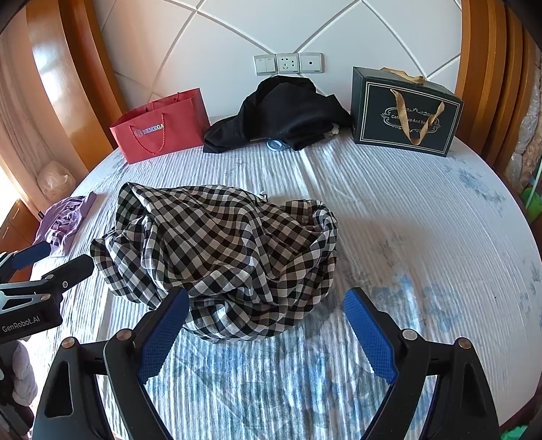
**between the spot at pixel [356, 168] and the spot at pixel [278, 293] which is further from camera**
The spot at pixel [356, 168].

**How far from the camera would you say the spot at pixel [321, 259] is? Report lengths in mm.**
245 mm.

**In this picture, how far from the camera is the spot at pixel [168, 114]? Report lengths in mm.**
463 mm.

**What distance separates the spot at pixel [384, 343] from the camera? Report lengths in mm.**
68 mm.

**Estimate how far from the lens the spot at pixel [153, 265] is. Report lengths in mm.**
183 mm.

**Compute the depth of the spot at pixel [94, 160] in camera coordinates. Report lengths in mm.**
805 mm.

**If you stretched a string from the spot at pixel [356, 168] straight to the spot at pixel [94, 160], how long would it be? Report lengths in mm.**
1142 mm.

